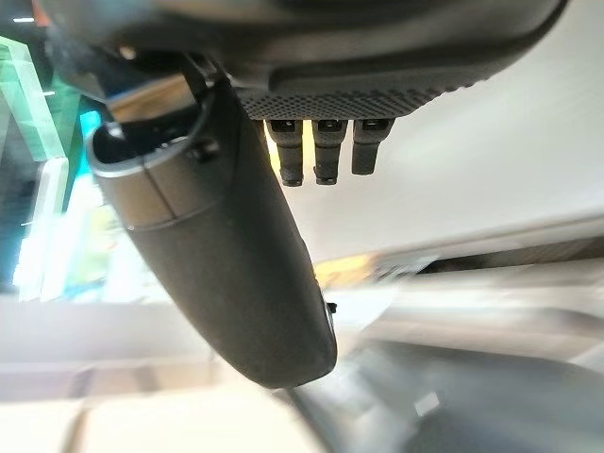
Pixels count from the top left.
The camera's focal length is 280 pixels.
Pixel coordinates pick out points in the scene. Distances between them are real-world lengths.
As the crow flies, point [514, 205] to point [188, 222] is 19.3 cm.
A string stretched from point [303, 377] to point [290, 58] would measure 7.9 cm.
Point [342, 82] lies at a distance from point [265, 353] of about 6.4 cm.
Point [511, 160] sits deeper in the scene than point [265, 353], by 10.1 cm.
